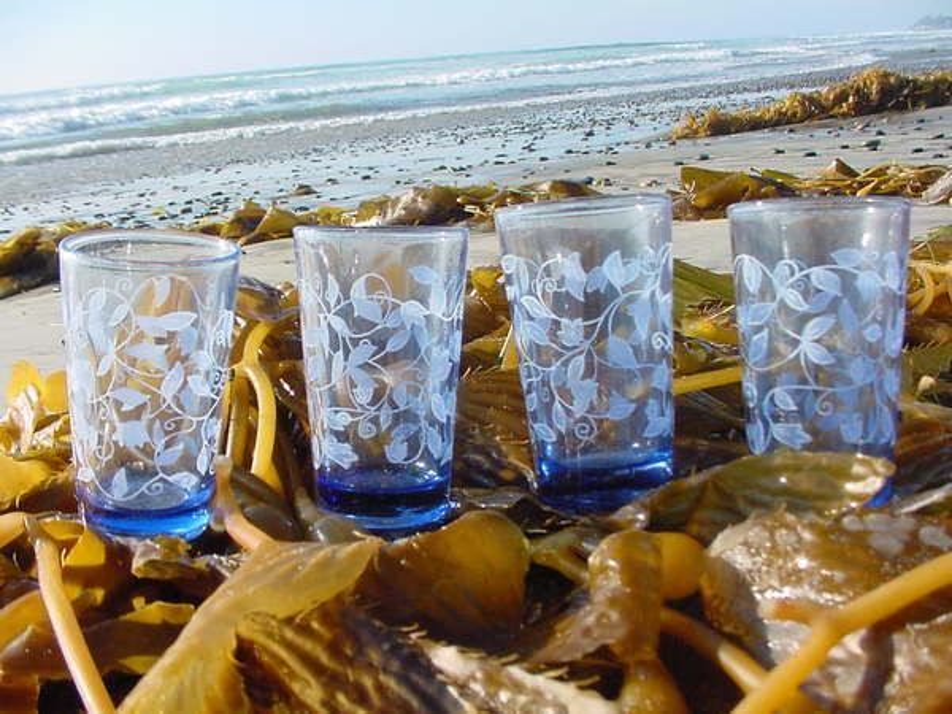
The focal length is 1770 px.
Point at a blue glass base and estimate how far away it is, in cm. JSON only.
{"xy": [600, 479], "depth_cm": 80.2}
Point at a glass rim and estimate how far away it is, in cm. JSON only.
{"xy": [148, 237], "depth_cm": 84.8}
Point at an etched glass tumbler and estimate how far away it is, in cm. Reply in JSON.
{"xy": [594, 345], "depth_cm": 80.4}
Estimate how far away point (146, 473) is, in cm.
79.6
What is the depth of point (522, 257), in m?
0.81
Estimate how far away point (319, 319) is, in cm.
80.8
